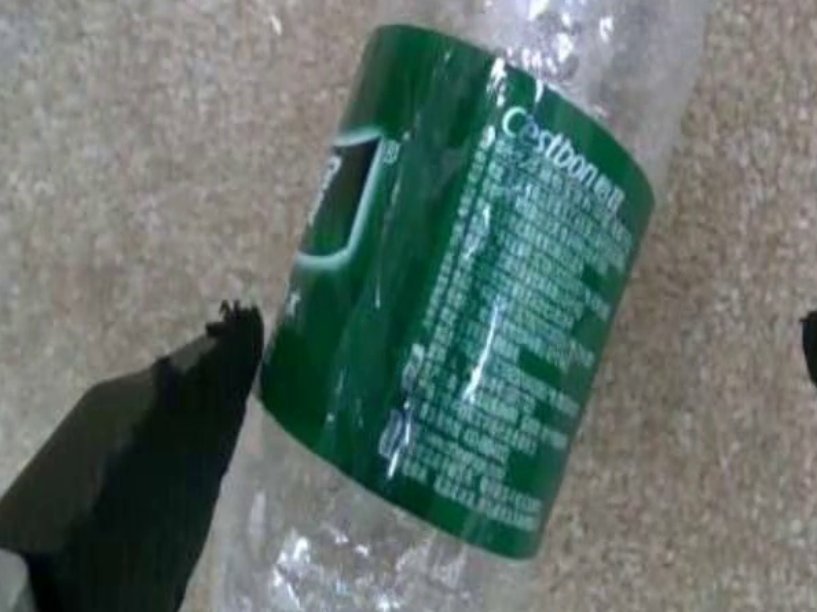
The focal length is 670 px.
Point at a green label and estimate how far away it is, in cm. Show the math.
Location: (480, 220)
Endpoints: (305, 238), (606, 339)
Span in the image = sqrt((606 - 305)^2 + (339 - 238)^2) = 317 px
Real span ≈ 5.4 cm
Distance from the camera = focal length * real span / span in the image = 670 * 5.4 / 317 = 11.4 cm
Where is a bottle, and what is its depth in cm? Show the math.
Location: (498, 158)
Endpoints: (309, 223), (609, 320)
Span in the image = sqrt((609 - 309)^2 + (320 - 223)^2) = 315 px
Real span ≈ 5.3 cm
Distance from the camera = focal length * real span / span in the image = 670 * 5.3 / 315 = 11.3 cm
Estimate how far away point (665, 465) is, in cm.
16.2
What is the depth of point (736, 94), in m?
0.159
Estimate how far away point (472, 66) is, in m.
0.106
